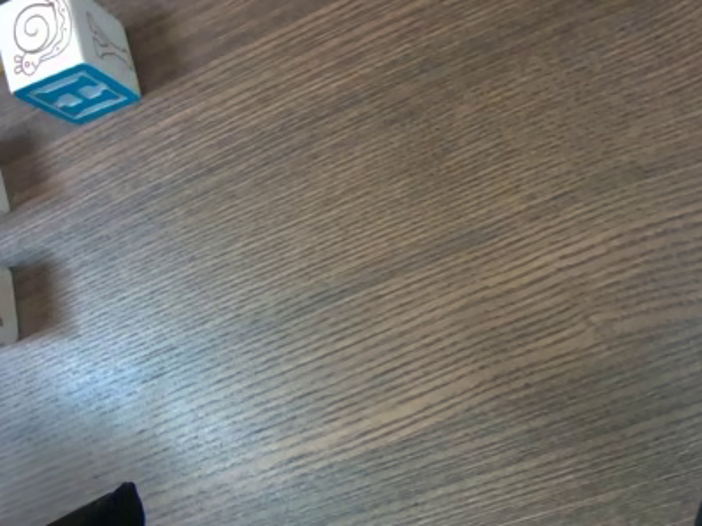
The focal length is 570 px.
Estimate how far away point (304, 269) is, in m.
0.201
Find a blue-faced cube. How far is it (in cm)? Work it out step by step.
Position in the image: (62, 37)
Opposite edges: (5, 71), (126, 43)
Size in pixels = sqrt((126 - 5)**2 + (71 - 43)**2) = 124 px
Real size ~ 4.1 cm
Distance = focal length * real size / size in pixels = 570 * 4.1 / 124 = 18.8 cm
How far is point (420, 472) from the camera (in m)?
0.192
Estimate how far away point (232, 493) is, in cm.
20.2
